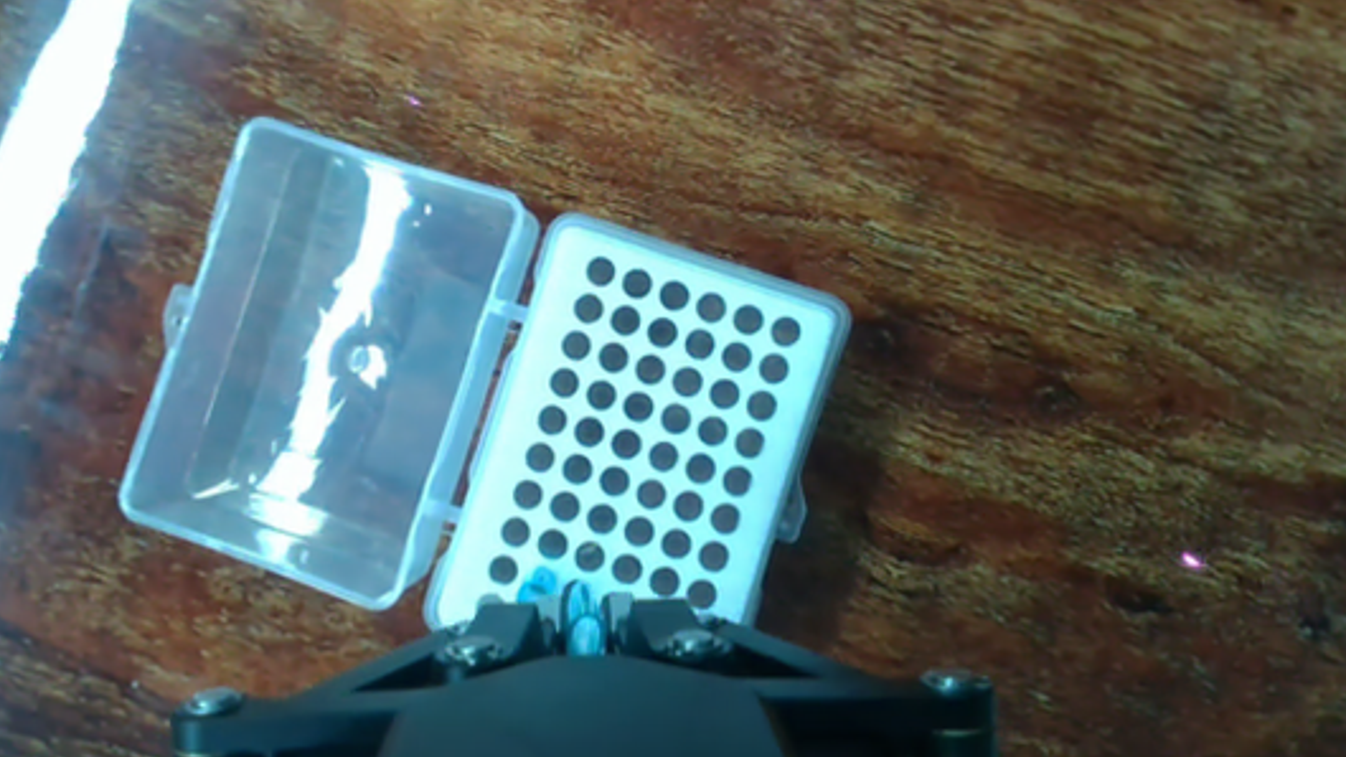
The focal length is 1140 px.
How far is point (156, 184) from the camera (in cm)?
36.4
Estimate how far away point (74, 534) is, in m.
0.363
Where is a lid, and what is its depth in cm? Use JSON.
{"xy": [333, 346], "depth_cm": 36.0}
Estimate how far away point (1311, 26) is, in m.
0.364
